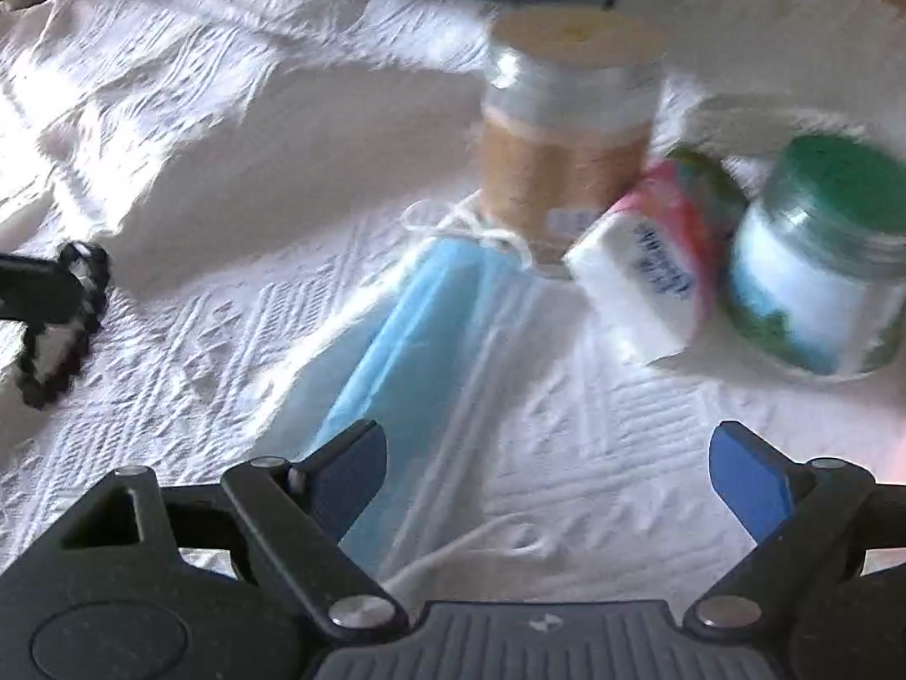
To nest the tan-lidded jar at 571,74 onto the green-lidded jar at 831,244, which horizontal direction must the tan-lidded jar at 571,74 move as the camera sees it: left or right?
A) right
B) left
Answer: A)
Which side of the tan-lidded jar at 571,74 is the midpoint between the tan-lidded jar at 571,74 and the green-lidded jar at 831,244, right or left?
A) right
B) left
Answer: A)
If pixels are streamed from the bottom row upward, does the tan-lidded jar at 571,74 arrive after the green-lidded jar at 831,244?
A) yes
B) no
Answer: A)
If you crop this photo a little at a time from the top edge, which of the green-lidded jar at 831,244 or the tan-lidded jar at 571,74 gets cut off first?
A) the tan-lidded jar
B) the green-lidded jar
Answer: A)
